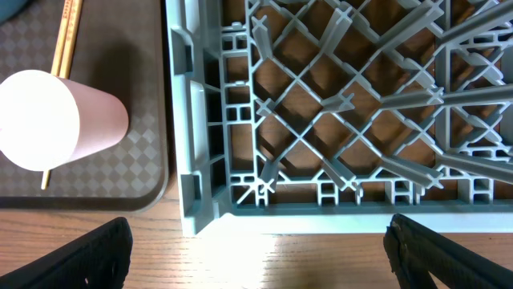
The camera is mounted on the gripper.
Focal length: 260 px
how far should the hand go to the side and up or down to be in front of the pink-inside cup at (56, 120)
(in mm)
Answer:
Jog 149 mm to the left and 6 mm up.
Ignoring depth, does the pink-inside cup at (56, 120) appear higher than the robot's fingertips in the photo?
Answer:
Yes.
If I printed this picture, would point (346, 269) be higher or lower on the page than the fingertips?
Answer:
Point (346, 269) is lower in the picture.
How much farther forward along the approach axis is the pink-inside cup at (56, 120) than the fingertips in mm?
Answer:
111 mm along the approach axis.
